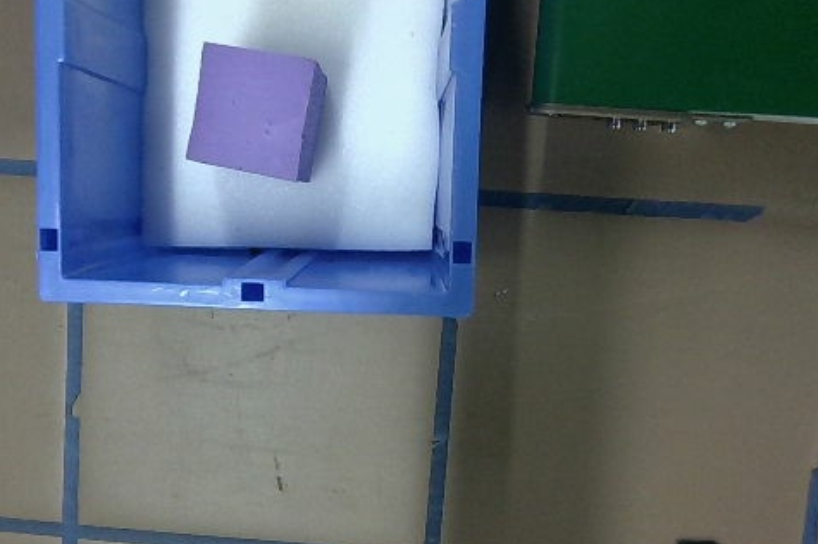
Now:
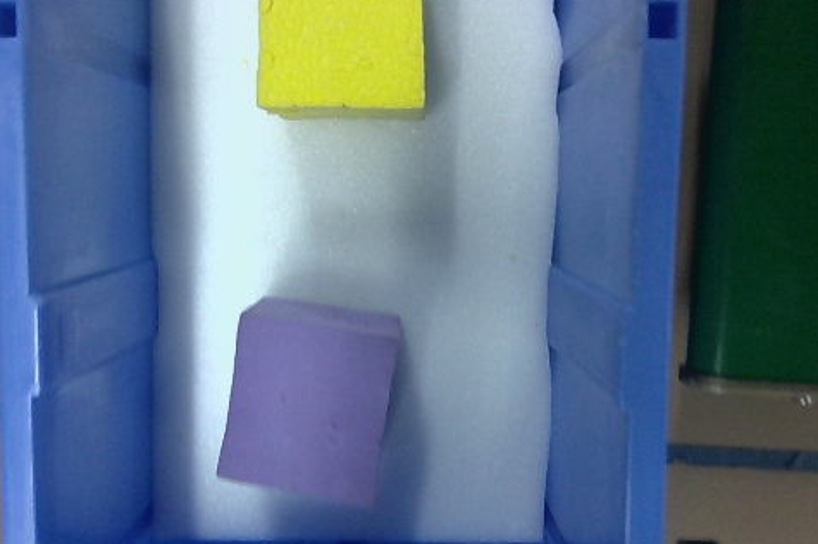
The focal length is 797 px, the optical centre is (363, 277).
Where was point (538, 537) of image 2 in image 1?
[429, 245]
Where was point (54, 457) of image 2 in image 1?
[71, 118]
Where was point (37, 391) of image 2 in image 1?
[61, 59]
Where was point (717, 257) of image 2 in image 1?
[548, 16]
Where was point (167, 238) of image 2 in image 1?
[155, 17]
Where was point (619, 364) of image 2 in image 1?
[452, 44]
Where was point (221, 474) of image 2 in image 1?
[190, 158]
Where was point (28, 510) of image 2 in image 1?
[54, 143]
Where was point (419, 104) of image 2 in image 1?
out of view
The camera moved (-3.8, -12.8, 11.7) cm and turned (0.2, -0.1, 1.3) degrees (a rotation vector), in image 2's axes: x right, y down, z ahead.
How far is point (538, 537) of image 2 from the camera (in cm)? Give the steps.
Same point in image 1: (429, 245)
Lens distortion: small
With the camera's turn undone = (429, 245) rotated by (-0.2, 0.1, -1.3) degrees = (430, 246)
Parallax in y = 246 - 537 = -291 px
Pixels from centre = 246 - 277 = -31 px
Depth = (focal length × move down - pixels from centre × move ahead) / parallax = (797 × (-12.8) - (-31) × 11.7) / (-291) = (-10201.6 - (-362.7)) / (-291) = -9838.9 / (-291) = 33.8 cm
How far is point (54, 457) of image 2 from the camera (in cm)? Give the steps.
Same point in image 1: (71, 118)
Lens distortion: small
With the camera's turn undone = (71, 118) rotated by (-0.2, 0.1, -1.3) degrees = (69, 128)
Parallax in y = 128 - 457 = -329 px
Pixels from centre = 128 - 277 = -149 px
Depth = (focal length × move down - pixels from centre × move ahead) / parallax = (797 × (-12.8) - (-149) × 11.7) / (-329) = (-10201.6 - (-1743.3)) / (-329) = -8458.3 / (-329) = 25.7 cm
